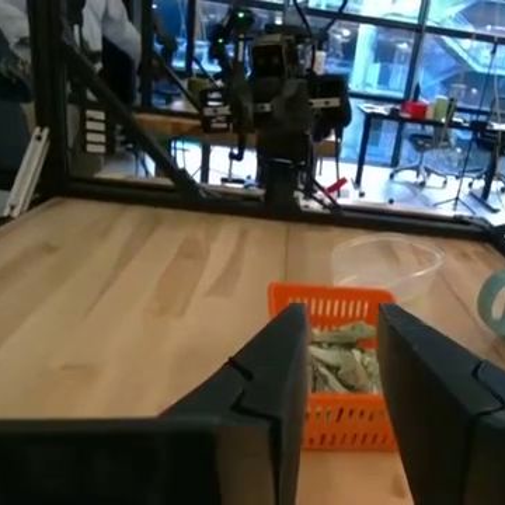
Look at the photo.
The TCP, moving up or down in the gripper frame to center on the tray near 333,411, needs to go 0.14 m down.
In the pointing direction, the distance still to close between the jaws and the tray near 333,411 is 0.14 m.
